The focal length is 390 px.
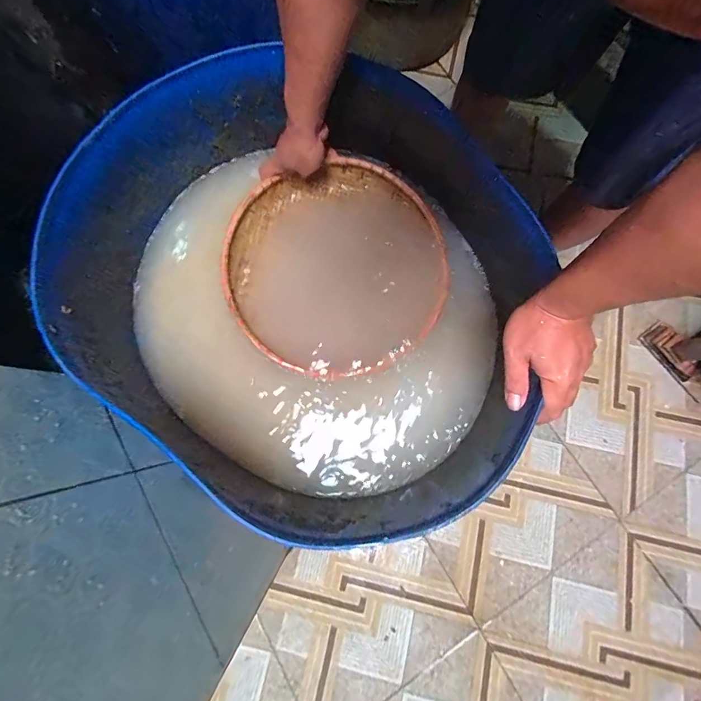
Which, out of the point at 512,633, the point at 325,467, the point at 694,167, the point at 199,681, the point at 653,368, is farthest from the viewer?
the point at 653,368

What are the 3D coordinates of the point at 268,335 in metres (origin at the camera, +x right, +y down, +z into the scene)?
(-0.131, -0.030, 0.635)

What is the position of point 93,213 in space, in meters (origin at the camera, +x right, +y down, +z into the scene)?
(-0.355, -0.194, 0.539)

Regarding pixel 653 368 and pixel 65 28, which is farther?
pixel 653 368

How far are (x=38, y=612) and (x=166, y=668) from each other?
0.512ft

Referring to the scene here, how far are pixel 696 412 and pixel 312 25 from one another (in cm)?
116.5

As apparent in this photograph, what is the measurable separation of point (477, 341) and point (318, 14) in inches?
19.05

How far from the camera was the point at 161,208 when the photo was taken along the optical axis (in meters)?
0.640

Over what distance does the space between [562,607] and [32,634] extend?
97.3 cm

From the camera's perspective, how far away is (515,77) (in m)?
0.609

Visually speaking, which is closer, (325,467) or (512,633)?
(325,467)

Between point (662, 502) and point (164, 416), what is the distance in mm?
1092

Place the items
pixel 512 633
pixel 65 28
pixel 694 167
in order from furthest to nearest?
pixel 512 633 → pixel 65 28 → pixel 694 167

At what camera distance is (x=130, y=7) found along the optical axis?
1.903 ft

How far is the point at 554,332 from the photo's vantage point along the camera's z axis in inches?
14.63

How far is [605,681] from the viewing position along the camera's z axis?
0.867 meters

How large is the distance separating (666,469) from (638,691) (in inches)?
18.04

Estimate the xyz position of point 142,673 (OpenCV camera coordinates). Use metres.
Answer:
(-0.183, 0.282, 0.382)

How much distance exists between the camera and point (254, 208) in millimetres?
646

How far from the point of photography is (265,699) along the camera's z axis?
2.932ft

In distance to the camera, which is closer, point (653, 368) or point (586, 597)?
point (586, 597)

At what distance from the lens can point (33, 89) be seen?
69.9 centimetres

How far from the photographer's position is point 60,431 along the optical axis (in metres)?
0.432
